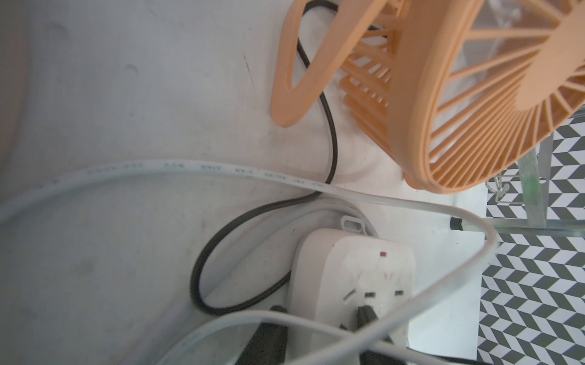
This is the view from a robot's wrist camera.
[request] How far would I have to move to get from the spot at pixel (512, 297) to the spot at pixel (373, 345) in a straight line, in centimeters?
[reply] Best guess: 67.8cm.
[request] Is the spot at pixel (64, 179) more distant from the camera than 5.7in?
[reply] No
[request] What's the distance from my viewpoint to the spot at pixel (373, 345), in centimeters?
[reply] I'd estimate 6.6cm.
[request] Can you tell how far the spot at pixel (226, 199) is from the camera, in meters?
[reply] Around 0.092m.
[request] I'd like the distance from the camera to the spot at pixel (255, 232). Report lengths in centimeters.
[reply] 10.1cm or so.
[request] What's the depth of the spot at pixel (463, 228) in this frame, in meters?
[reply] Estimated at 0.293m.
